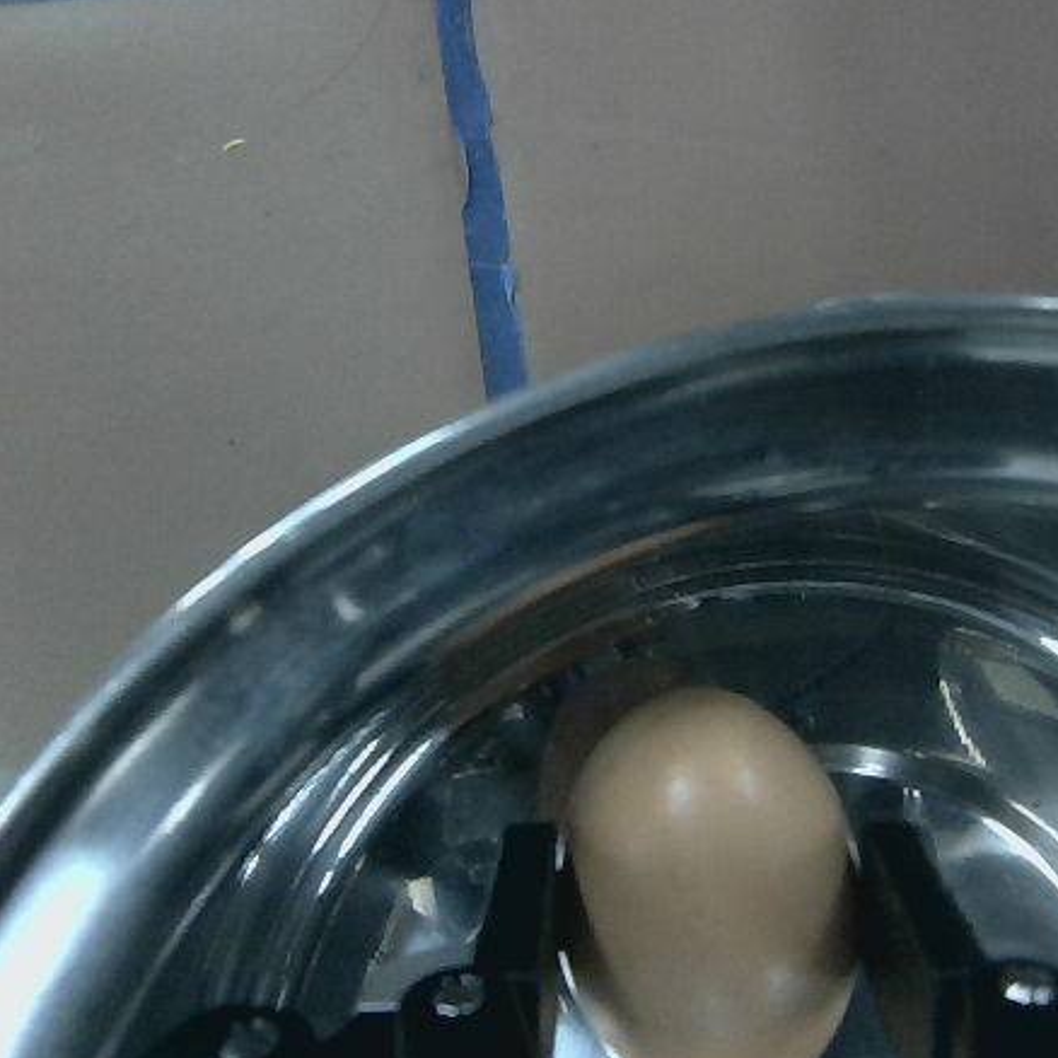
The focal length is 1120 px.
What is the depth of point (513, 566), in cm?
12.8
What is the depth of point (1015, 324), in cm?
11.9
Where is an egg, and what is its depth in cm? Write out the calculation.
Position in the image: (706, 839)
Opposite edges: (576, 878), (851, 878)
Span in the image = 851 − 576 = 275 px
True span ≈ 3.6 cm
Distance from the camera = focal length × true span / span in the image = 1120 × 3.6 / 275 = 14.7 cm
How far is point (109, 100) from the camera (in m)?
0.253
